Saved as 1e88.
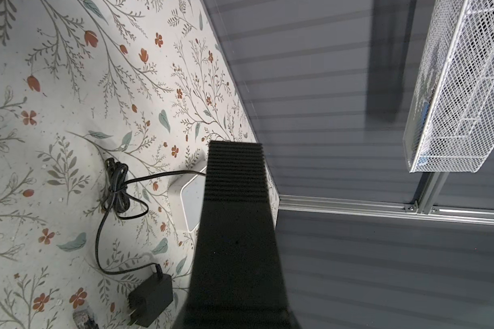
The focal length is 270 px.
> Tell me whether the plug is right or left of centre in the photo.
left
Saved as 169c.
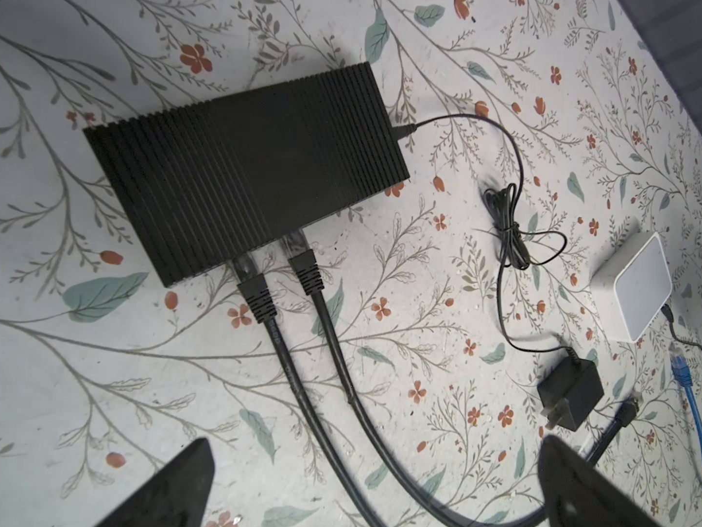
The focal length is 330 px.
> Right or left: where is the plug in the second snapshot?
right
